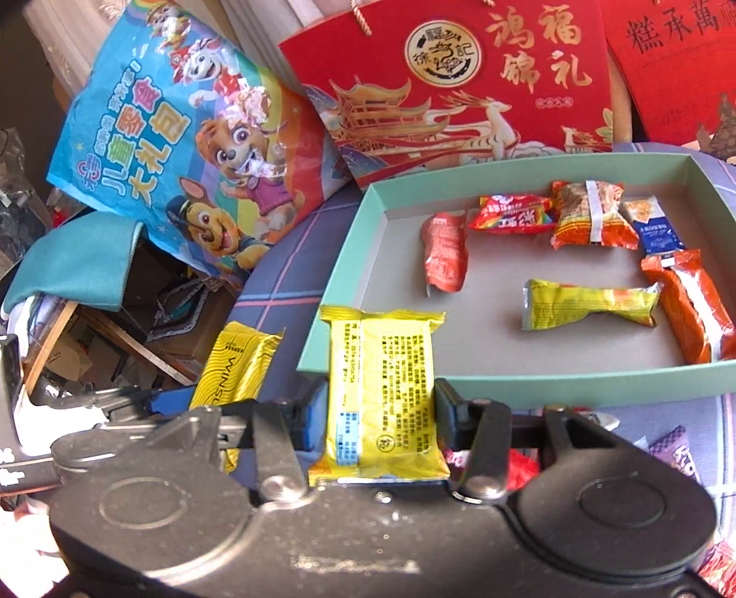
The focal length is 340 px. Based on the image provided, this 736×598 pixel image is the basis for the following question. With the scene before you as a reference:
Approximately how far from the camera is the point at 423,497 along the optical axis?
0.05 metres

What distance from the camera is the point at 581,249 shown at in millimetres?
278

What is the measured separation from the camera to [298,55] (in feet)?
0.93

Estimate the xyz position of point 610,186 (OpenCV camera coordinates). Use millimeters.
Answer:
(218, -111, 258)

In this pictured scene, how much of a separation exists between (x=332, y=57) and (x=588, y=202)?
28.5 centimetres

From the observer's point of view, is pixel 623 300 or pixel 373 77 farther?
pixel 373 77

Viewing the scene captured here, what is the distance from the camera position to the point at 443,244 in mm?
330

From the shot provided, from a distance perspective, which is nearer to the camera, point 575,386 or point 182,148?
point 575,386

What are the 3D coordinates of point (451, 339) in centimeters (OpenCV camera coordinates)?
(5.8, 3.0, 28.2)

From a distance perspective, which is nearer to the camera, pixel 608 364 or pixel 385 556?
pixel 385 556

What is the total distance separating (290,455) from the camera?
0.07 m

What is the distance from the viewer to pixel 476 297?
29.6 centimetres

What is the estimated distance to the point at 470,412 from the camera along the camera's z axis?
0.10 meters

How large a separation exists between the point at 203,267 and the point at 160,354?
0.43m

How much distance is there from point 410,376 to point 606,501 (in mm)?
97

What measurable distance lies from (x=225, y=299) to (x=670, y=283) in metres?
0.90

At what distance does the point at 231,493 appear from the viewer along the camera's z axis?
0.163 feet

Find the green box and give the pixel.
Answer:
(552, 375)
